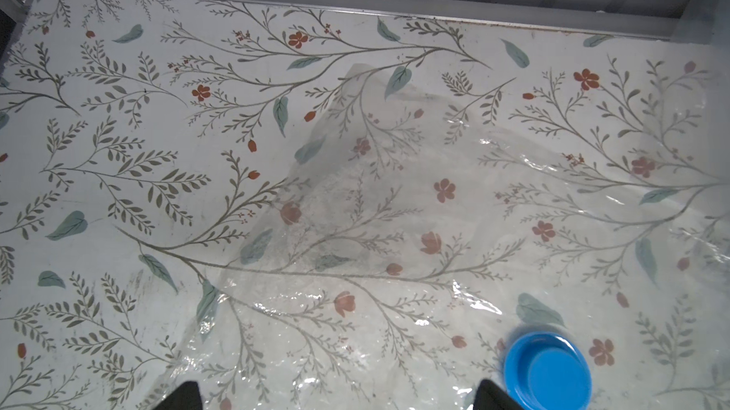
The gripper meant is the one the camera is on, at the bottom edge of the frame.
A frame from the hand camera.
Which way is the round blue valve cap at x=546, y=369, left or right of the gripper jaws?

right

What forward distance along the approach axis separates the fingertips from the round blue valve cap at x=546, y=369?

around 5.3 cm

